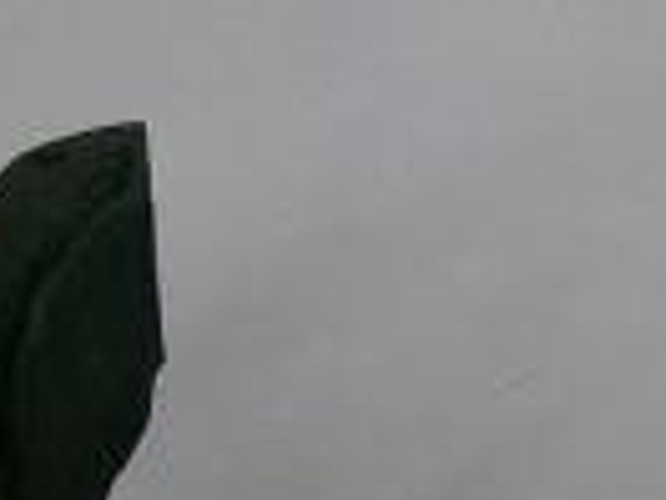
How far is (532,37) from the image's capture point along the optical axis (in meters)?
0.240

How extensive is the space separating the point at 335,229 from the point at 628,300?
0.189ft

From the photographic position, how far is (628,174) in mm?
222

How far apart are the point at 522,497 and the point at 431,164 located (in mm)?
70

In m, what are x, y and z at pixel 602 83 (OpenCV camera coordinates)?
(0.060, -0.037, 0.236)

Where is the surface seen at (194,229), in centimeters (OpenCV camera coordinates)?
(-2.5, -0.4, 20.6)

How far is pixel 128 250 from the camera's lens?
0.096 m

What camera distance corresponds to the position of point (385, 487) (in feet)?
0.599

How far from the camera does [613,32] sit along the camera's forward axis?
0.244 metres

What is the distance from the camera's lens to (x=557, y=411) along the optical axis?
193mm

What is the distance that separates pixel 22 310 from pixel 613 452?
136 mm

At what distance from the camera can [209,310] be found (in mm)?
197

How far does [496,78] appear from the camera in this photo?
233 millimetres

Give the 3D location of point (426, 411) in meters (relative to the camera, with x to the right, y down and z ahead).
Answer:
(0.017, 0.028, 0.191)

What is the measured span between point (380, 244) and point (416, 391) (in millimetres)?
30

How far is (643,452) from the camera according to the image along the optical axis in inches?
7.48
